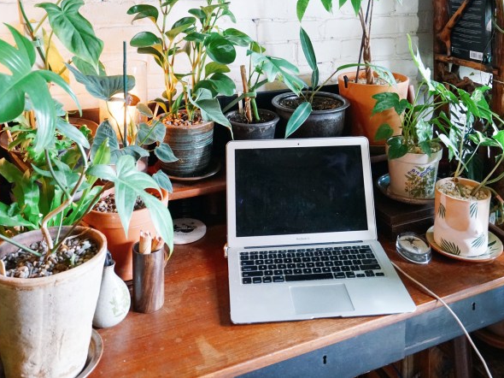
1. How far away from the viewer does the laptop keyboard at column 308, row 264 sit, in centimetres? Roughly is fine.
The camera is 158 centimetres from the laptop keyboard at column 308, row 264.
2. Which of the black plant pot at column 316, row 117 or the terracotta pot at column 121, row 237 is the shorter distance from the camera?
Should be the terracotta pot.
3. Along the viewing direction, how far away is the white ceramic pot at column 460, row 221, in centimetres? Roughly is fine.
The depth is 158 centimetres.
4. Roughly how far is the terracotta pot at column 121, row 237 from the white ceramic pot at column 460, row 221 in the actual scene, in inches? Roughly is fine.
Just about 26 inches.
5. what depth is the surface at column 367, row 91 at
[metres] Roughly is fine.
I'd say 1.82 metres.
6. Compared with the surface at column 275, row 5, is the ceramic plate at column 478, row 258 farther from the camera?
no
